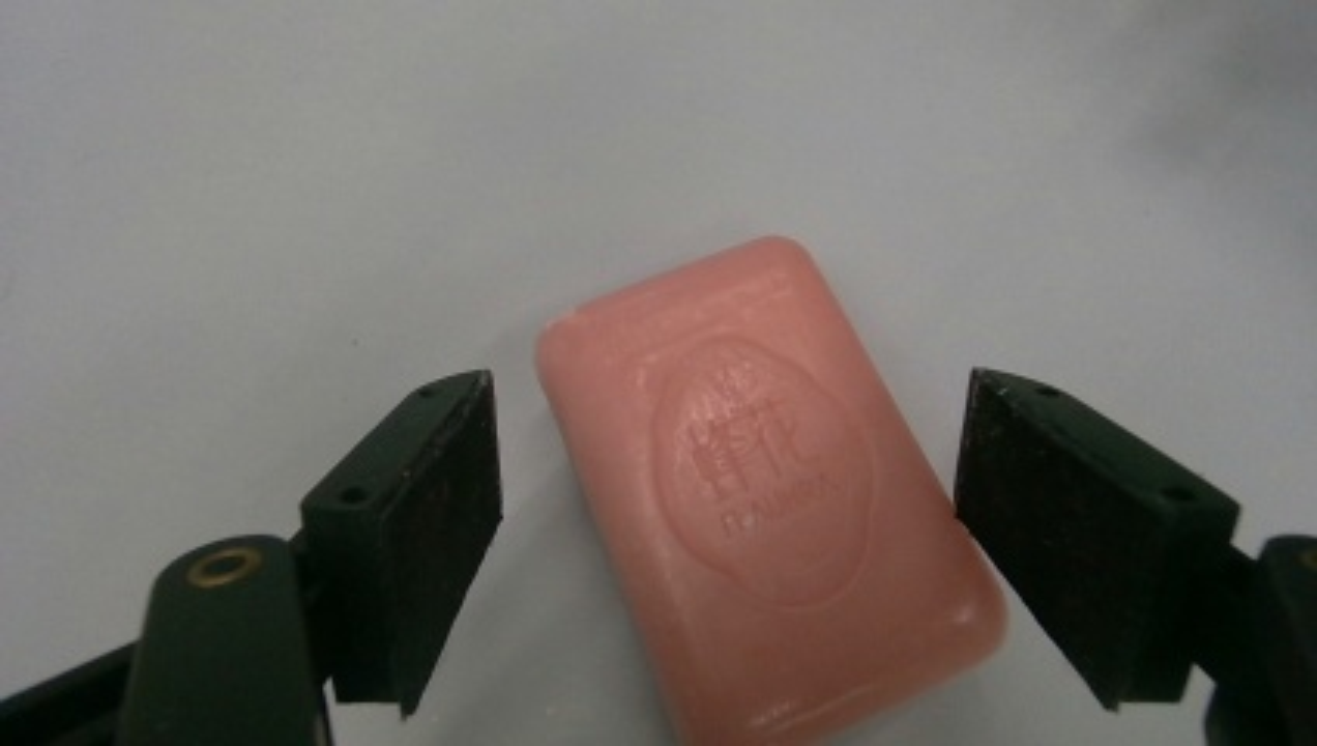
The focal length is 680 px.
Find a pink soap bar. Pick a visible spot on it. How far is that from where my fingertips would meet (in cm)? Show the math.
Where the fingertips would meet: at (716, 418), depth ≈ 11.4 cm
Pink soap bar: at (768, 498), depth ≈ 10.1 cm
Ahead = object depth - fingertip depth = 10.1 - 11.4 = -1.3 cm
Right of the fingertips ≈ 0.7 cm
Down from the fingertips ≈ 1.1 cm
Distance = √(ahead² + right² + down²) = √((-1.3)² + 0.7² + 1.1²) = 1.8 cm
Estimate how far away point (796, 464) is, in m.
0.103
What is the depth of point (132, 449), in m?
0.134
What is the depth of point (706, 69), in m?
0.165
